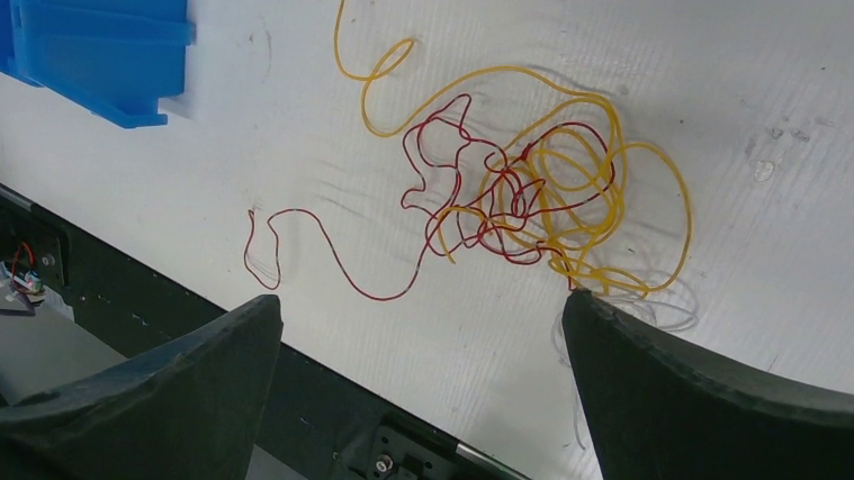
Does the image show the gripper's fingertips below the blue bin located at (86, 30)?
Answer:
Yes.
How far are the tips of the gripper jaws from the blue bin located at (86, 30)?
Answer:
Looks like 289 mm.
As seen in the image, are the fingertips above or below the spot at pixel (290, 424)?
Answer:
In the image, the fingertips are above the spot at pixel (290, 424).
